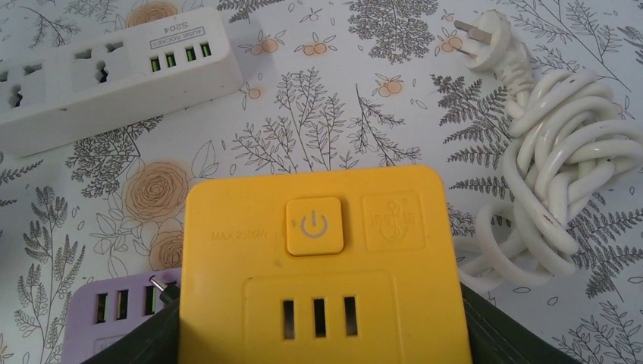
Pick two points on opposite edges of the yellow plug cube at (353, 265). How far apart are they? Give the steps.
Actual span ≈ 5.7 cm
Edges: (183, 265), (455, 265)
Apparent span = 455 − 183 = 272 px
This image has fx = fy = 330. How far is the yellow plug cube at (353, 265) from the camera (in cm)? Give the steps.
Distance = focal length × actual span ÷ apparent span = 330 × 5.7 ÷ 272 = 6.9 cm
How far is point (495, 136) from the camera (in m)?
0.201
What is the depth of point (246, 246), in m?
0.069
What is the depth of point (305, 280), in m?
0.067
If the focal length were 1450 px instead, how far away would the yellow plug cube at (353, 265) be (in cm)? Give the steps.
Distance = focal length × actual span ÷ apparent span = 1450 × 5.7 ÷ 272 = 30.4 cm
